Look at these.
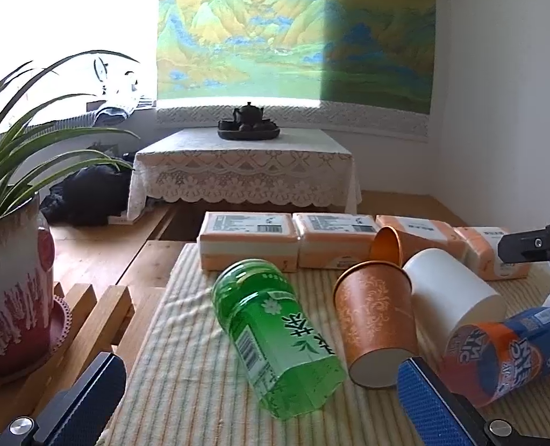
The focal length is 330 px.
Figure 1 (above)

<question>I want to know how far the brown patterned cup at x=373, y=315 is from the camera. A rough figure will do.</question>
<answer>About 0.2 m</answer>
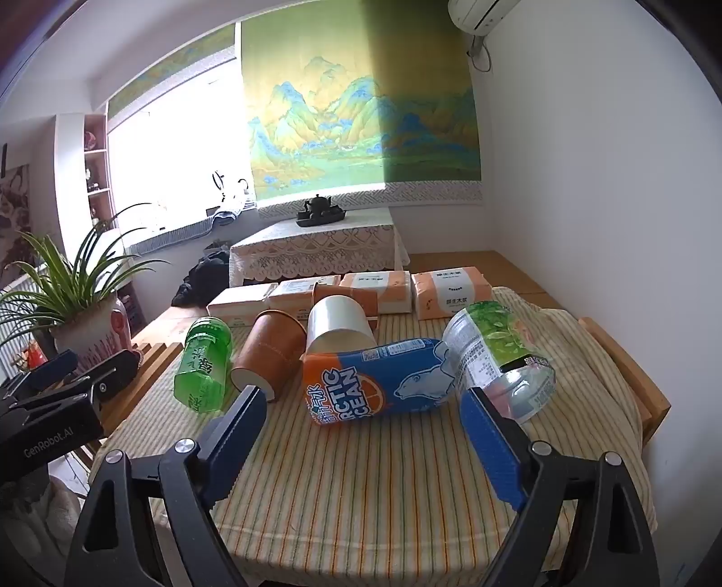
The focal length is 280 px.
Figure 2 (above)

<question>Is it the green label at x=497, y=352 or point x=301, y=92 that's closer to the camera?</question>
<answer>The green label at x=497, y=352</answer>
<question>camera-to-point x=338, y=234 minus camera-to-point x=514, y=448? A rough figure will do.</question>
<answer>About 1.0 m</answer>
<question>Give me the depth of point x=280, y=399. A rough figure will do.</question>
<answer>About 0.3 m</answer>
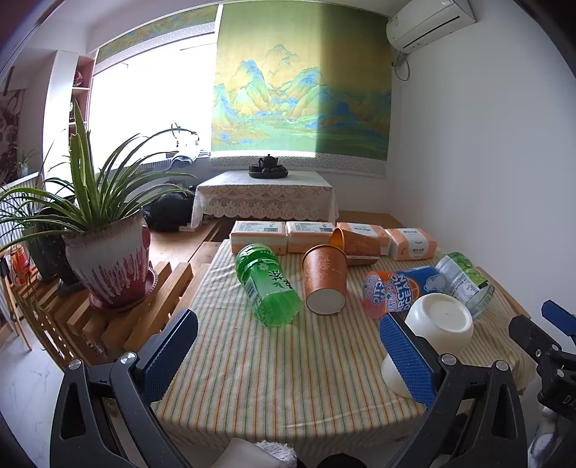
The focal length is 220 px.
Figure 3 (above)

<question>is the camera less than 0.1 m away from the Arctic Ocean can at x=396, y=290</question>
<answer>No</answer>
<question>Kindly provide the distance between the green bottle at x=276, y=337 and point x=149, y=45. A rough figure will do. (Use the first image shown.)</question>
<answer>About 1.8 m</answer>
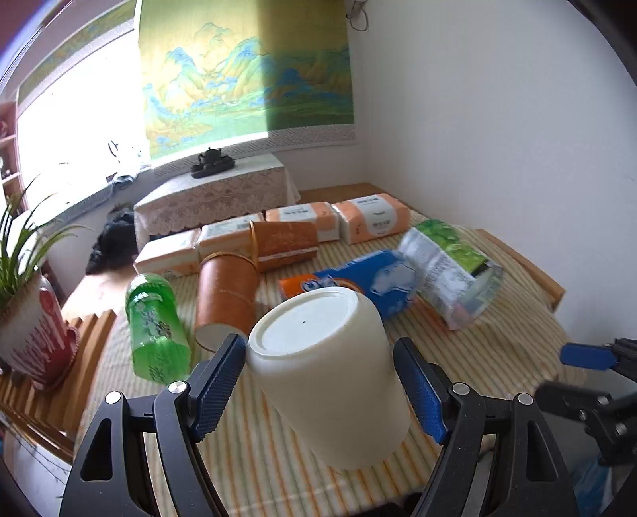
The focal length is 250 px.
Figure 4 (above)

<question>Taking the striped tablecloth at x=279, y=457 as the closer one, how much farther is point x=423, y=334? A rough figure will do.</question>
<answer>About 0.1 m</answer>
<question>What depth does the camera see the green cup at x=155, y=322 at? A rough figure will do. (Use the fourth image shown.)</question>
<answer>About 0.2 m</answer>
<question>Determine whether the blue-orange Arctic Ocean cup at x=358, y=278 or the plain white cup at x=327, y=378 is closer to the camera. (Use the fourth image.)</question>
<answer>The plain white cup</answer>
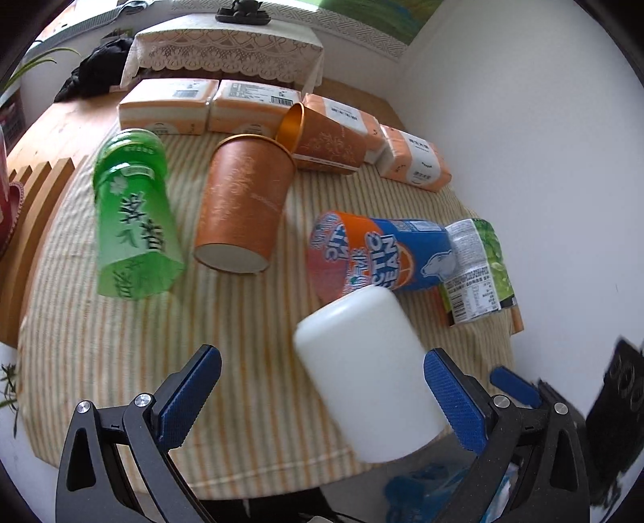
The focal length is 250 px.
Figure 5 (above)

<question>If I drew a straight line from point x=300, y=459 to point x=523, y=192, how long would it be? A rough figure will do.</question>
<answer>About 1.0 m</answer>
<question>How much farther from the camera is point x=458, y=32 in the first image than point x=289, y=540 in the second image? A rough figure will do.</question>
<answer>1.2 m</answer>
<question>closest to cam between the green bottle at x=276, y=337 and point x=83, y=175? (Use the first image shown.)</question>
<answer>The green bottle at x=276, y=337</answer>
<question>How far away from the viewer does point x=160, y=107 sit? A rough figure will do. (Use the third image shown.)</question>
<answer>About 1.7 m</answer>
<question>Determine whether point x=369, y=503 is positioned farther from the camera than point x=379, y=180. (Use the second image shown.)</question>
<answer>No</answer>
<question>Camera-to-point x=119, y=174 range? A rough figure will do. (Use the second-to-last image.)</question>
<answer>About 1.2 m</answer>
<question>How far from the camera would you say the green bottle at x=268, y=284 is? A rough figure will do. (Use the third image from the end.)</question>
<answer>About 0.3 m</answer>
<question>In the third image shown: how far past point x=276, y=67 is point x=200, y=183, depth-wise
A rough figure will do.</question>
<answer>About 0.4 m</answer>
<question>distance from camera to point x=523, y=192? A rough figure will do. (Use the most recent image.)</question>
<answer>About 0.7 m</answer>
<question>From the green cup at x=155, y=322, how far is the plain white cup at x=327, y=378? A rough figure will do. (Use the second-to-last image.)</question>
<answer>About 0.2 m</answer>
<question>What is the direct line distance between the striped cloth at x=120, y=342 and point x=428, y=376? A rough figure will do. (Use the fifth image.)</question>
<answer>About 0.2 m</answer>
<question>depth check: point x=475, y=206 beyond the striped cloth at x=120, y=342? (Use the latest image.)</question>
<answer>Yes</answer>
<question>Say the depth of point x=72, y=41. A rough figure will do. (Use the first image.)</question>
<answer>About 1.8 m</answer>
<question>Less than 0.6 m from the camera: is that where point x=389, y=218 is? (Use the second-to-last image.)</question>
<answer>Yes</answer>
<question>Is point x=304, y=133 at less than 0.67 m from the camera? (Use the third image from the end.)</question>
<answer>No</answer>
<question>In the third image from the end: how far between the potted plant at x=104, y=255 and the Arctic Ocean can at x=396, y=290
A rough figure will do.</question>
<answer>About 0.4 m</answer>
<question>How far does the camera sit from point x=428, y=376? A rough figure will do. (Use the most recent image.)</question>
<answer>About 0.1 m</answer>
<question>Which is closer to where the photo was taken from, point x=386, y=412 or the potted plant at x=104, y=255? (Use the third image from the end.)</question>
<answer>Point x=386, y=412</answer>
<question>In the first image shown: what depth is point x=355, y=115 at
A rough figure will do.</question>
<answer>About 1.7 m</answer>
